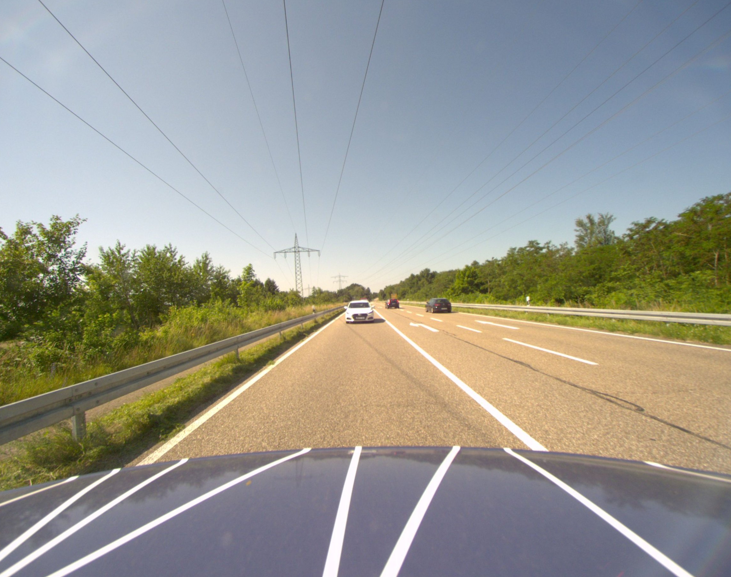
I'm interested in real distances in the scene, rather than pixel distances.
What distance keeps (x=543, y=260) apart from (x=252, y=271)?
113ft

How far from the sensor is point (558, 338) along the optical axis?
10.5 metres

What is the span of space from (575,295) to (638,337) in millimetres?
15679

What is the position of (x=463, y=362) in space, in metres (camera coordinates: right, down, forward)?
(2.42, 1.85, 7.17)

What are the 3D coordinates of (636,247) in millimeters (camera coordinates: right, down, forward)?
(19923, -2949, 21898)

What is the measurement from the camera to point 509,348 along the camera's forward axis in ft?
28.7

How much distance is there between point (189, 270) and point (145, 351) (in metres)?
24.0

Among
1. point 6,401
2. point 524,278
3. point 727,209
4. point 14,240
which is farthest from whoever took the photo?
point 524,278

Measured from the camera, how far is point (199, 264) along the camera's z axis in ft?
96.2

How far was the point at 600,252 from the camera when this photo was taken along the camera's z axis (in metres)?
25.2

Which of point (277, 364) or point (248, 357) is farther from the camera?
point (248, 357)

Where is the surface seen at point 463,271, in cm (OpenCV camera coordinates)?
(1538, -259, 4603)

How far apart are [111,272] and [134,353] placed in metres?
20.0

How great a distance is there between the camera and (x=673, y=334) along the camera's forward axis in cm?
872

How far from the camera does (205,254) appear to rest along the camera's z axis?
2974 cm

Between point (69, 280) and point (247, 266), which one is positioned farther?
point (247, 266)

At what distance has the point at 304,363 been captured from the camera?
25.0ft

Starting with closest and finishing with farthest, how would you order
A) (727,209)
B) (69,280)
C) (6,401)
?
1. (6,401)
2. (69,280)
3. (727,209)

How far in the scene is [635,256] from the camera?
1892cm

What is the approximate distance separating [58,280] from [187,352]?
4537 mm

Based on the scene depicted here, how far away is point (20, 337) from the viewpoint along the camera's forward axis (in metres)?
7.99

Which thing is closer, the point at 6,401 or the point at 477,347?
the point at 6,401

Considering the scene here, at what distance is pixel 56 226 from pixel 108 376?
6.33 m
